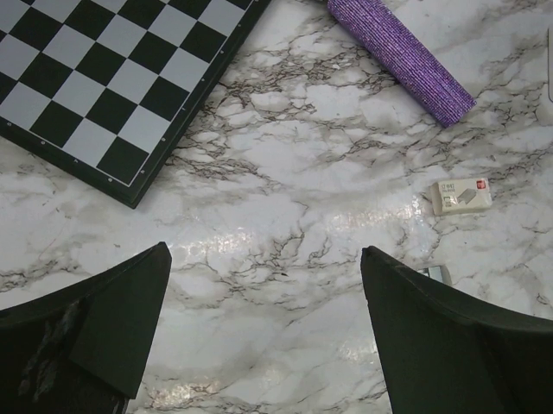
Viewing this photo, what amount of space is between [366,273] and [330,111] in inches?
9.90

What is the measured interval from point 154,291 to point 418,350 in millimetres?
95

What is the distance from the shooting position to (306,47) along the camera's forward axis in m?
0.366

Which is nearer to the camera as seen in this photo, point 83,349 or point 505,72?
point 83,349

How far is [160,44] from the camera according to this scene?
1.086ft

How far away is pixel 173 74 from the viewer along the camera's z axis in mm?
326

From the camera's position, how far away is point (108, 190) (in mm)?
302

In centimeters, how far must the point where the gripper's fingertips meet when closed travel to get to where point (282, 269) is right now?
17.6

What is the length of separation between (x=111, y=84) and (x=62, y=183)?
0.105 m

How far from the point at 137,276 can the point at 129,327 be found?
17 millimetres

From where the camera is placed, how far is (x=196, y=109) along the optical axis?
0.323 meters

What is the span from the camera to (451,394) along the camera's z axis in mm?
74

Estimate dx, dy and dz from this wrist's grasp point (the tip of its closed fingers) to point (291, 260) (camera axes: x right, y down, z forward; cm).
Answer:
(1.9, 2.8, 17.4)

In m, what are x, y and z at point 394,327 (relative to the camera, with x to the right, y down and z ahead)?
(0.037, 0.037, 0.108)

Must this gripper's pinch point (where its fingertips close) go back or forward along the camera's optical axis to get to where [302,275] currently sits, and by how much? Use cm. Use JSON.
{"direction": "forward", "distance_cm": 17.2}

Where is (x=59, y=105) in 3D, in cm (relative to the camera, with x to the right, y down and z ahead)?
(-20.5, -9.8, 31.2)

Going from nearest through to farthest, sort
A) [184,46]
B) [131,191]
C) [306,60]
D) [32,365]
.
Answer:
[32,365] → [131,191] → [184,46] → [306,60]

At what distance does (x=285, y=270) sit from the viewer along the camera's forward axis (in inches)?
12.65

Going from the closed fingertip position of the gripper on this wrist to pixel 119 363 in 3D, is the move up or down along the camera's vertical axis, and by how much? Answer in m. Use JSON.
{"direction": "down", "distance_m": 0.028}

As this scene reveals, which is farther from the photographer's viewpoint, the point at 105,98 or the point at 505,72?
the point at 505,72

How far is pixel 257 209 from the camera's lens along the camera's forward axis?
33.0 cm

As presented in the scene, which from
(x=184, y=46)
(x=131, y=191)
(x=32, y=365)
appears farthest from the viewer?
(x=184, y=46)

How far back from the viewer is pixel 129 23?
332 millimetres

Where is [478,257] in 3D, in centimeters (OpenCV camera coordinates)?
(20.1, 4.7, 33.8)

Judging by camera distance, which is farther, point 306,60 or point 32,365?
point 306,60

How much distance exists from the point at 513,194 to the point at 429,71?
158 millimetres

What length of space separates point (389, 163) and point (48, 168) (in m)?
0.336
